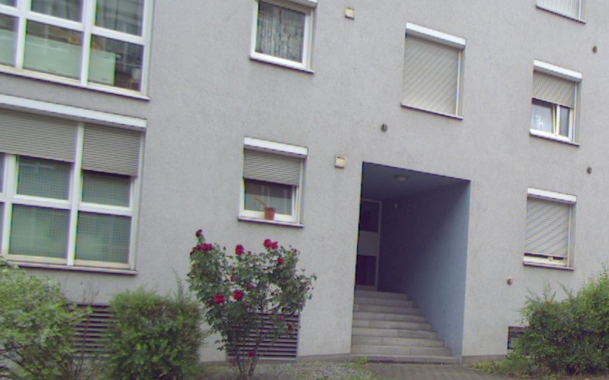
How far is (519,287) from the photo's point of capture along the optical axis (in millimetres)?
14984

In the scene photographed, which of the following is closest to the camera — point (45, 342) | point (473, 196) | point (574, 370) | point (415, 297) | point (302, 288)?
point (45, 342)

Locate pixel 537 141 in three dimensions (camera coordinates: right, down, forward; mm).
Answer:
(5107, -1072, 15539)

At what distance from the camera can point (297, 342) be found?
13.1m

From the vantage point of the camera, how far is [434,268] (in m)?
15.5

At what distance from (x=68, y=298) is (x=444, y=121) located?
8.16 meters

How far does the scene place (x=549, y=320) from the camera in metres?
12.2

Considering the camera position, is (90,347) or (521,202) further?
(521,202)

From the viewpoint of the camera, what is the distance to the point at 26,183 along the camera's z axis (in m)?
12.1

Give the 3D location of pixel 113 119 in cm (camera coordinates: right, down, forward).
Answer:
(-297, -105, 1243)

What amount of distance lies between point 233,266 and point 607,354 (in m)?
7.06

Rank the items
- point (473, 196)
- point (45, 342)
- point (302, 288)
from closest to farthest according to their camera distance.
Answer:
1. point (45, 342)
2. point (302, 288)
3. point (473, 196)

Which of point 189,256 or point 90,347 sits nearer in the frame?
point 90,347

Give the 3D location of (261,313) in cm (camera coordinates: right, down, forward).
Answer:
(-74, 210, 1294)

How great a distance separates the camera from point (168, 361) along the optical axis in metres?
9.74

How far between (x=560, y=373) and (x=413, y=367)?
2.60 meters

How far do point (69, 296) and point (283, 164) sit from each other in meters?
4.81

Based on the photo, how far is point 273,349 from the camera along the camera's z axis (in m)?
12.9

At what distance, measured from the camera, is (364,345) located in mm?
13948

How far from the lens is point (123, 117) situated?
40.8 ft

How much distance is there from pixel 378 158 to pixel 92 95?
16.6 feet

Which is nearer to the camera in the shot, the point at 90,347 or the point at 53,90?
the point at 90,347

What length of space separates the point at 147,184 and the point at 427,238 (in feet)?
21.0
